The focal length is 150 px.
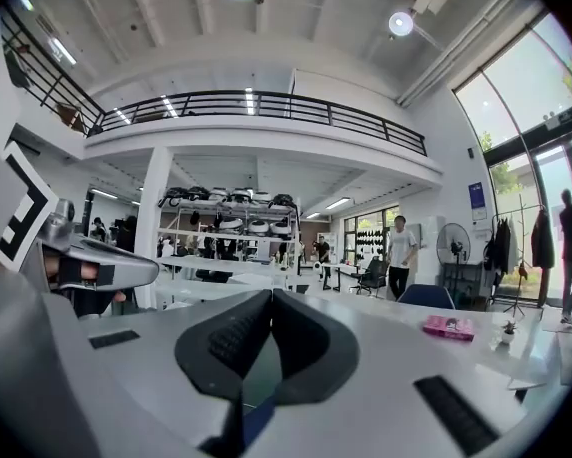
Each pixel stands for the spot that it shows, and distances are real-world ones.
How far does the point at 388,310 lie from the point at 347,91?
428.6 centimetres

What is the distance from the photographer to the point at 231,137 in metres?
1.823

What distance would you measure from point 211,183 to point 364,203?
5.153 meters

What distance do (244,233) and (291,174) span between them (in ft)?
6.237

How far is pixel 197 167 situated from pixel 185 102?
1.433 metres

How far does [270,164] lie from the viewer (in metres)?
2.845

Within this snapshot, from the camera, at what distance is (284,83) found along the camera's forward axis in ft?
12.245

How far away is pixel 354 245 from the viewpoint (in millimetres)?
5918

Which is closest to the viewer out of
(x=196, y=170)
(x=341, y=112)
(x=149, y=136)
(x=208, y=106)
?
(x=149, y=136)

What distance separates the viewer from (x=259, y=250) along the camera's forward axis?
7.027m

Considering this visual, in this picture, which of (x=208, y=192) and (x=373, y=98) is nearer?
(x=208, y=192)

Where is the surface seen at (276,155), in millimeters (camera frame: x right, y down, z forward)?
(-134, -1103, 2094)

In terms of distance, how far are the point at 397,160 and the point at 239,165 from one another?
313.2cm

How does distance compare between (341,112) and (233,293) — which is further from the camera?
(341,112)

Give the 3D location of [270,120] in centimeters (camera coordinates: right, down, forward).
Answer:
(-20.5, -154.8, 182.9)

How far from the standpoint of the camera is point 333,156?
205.8 centimetres

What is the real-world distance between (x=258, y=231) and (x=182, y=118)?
6.887 feet

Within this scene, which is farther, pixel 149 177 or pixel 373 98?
pixel 373 98

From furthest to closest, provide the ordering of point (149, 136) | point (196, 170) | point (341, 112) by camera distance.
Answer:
point (196, 170) > point (341, 112) > point (149, 136)

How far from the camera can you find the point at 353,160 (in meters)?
2.115

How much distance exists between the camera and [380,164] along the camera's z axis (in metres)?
2.189

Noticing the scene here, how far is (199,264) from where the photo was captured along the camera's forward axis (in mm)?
1878

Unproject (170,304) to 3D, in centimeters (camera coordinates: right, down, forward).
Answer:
(-202.0, 139.5, 212.7)
